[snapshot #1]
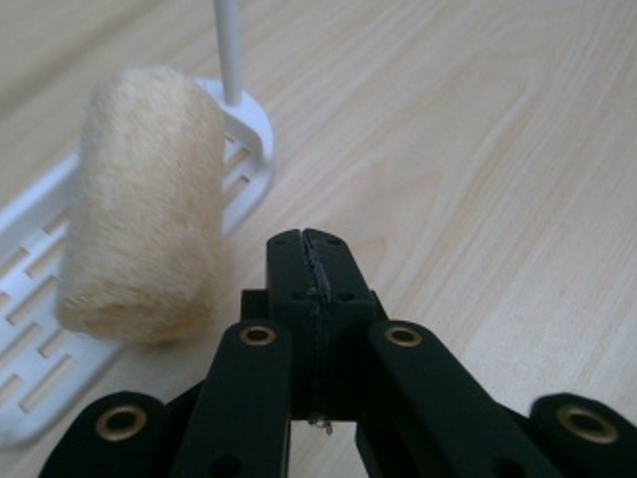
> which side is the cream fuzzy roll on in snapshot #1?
left
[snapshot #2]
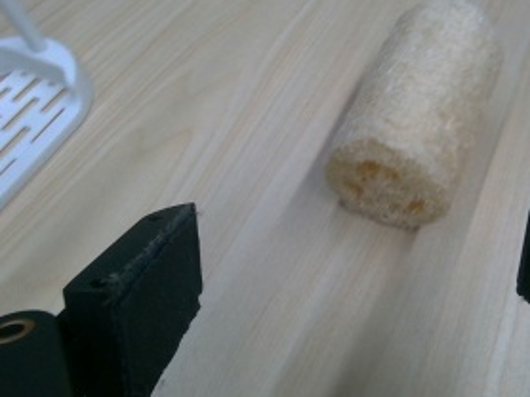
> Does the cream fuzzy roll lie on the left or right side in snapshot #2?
right
